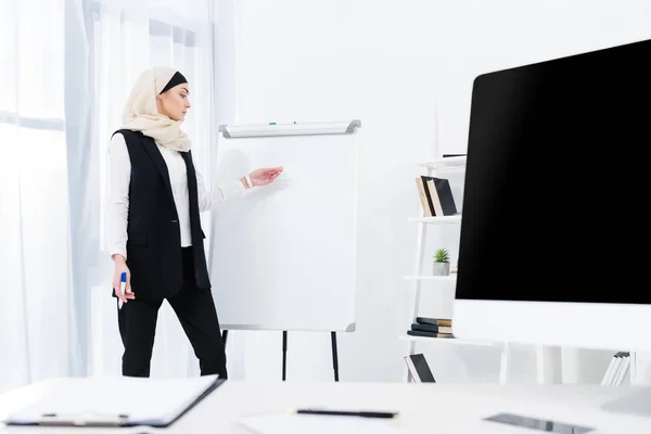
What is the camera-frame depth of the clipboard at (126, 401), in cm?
74.2
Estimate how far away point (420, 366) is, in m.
3.04
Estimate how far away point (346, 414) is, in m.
0.69
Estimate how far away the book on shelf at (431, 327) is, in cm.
300.8
